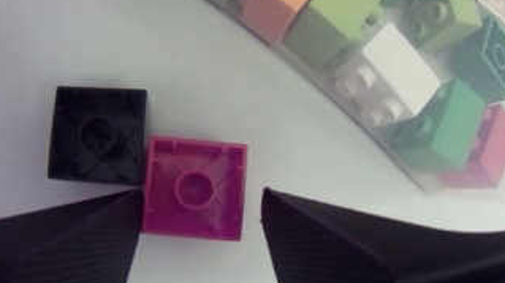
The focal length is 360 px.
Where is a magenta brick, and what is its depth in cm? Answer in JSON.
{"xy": [195, 177], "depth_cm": 11.6}
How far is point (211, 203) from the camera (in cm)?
11.4
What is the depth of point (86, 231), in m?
0.07
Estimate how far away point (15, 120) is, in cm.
13.4
